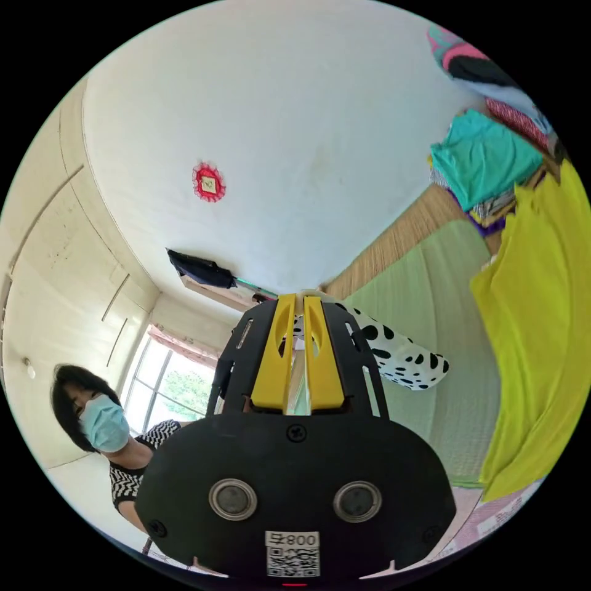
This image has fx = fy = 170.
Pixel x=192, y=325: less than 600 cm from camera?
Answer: Yes
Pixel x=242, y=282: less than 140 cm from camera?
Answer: No
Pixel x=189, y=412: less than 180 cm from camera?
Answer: No
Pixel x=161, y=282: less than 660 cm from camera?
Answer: Yes
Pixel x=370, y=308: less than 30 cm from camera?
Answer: No
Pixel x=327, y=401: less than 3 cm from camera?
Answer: No
